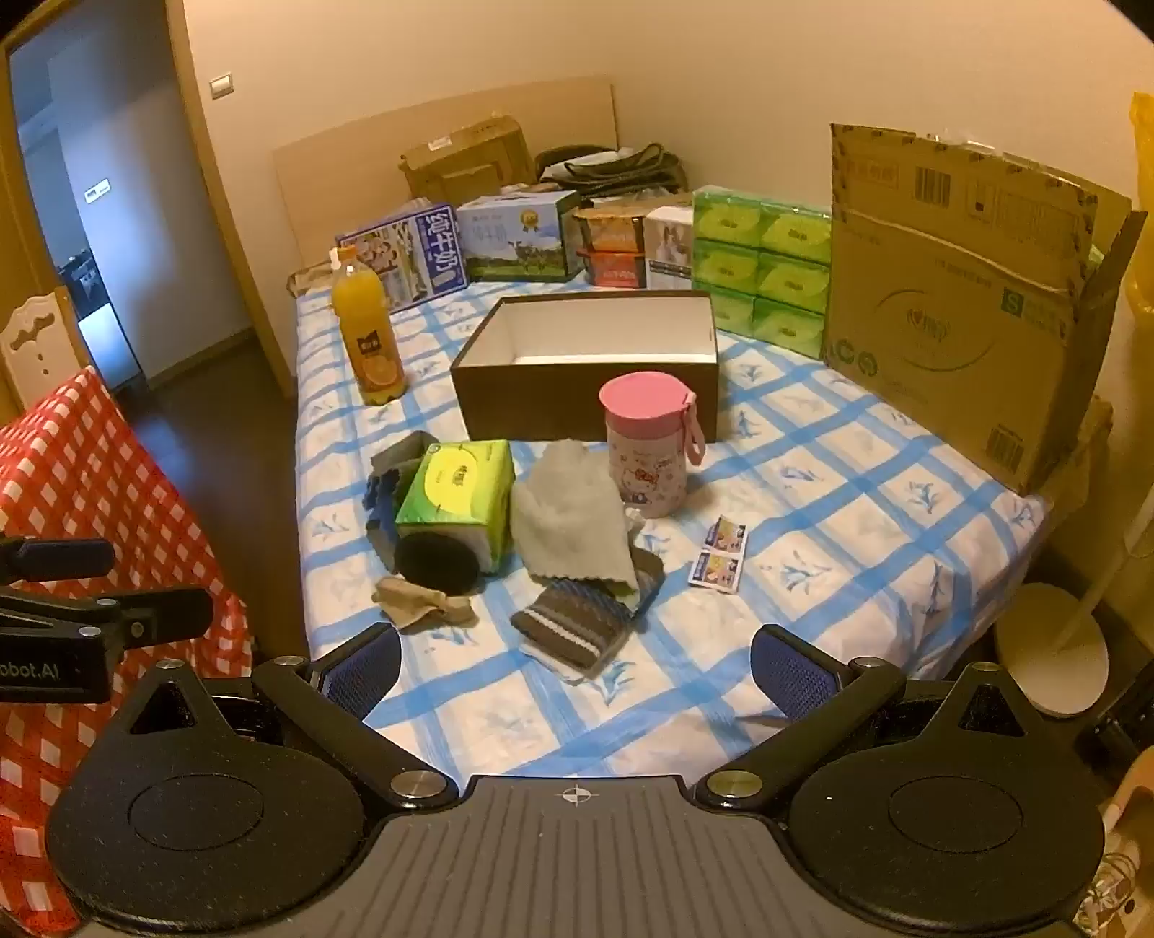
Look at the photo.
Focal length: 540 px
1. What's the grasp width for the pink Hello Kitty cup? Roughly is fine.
4 inches.
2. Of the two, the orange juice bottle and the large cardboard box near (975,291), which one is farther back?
The orange juice bottle.
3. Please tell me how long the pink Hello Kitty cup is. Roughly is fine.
6 inches.
